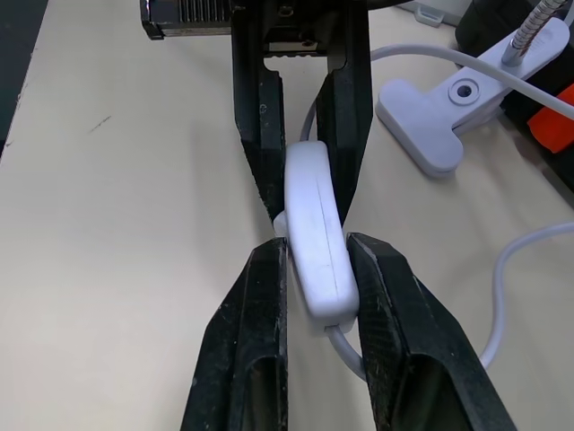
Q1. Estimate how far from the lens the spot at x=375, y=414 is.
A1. Its depth is about 7.6 cm.

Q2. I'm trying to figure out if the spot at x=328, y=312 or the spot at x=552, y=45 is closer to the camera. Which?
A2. The spot at x=328, y=312, I think.

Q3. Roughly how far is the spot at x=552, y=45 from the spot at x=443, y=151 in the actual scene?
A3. 8.5 cm or so.

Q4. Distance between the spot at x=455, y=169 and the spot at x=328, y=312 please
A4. They're about 17.0 cm apart.

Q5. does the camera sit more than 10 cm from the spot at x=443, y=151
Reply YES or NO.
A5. YES.

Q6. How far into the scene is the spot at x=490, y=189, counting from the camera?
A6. 23.3 cm from the camera.

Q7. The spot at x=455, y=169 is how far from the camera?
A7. About 21.6 cm.

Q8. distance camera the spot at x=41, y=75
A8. Depth: 20.8 cm.

